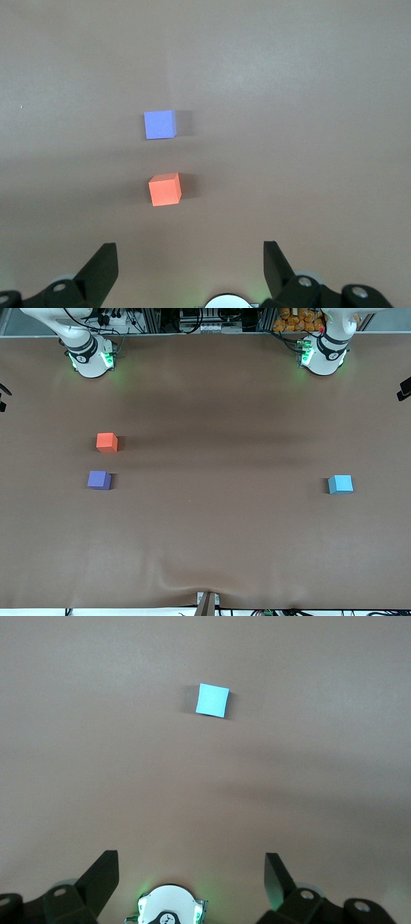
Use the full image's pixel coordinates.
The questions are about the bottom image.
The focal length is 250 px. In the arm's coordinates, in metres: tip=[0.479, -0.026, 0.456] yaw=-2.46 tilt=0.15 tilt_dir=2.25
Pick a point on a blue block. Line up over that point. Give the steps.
Blue block: at (213, 700)
Where the gripper would land: (203, 754)
Gap right in the image ≈ 0.026 m
Gap up in the image ≈ 0.126 m
Image right, in the arm's axes = (cos(yaw), sin(yaw)) = (cos(-2.46), sin(-2.46)) = (-0.777, -0.630)
Image up, in the arm's axes = (-sin(yaw), cos(yaw)) = (0.630, -0.777)
Move = gap right * image right + gap up * image up = 0.026 * (-0.777, -0.630) + 0.126 * (0.630, -0.777) = (0.059, -0.114) m
Goal = tip + move = (0.479, -0.026) + (0.059, -0.114) = (0.538, -0.140) m
Distance to move = sqrt(0.059^2 + (-0.114)^2) = 0.128 m
Lined up to begin with (within 0.02 m)? 0.128 >= 0.02, so no
